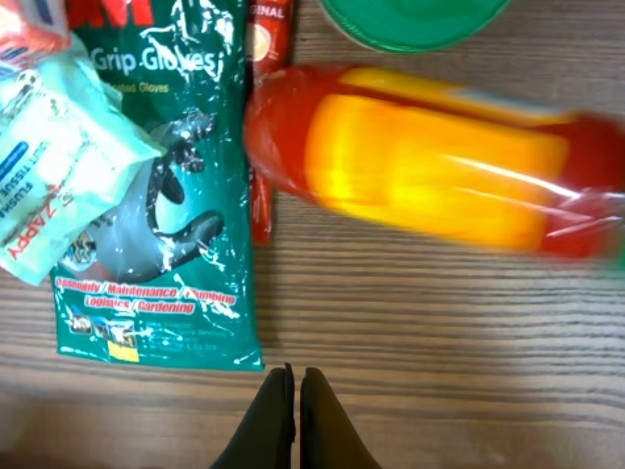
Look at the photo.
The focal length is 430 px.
the green container near (x=398, y=23) alignment move from the gripper axis - Right by 3.0 centimeters, up by 7.5 centimeters.
hand-frame displacement to the bottle near (x=471, y=166) - Right by 5.0 centimeters, up by 3.8 centimeters, forward by 4.6 centimeters.
the green container near (x=398, y=23) forward offset from the gripper tips along the tool axis - 7.0 centimeters.
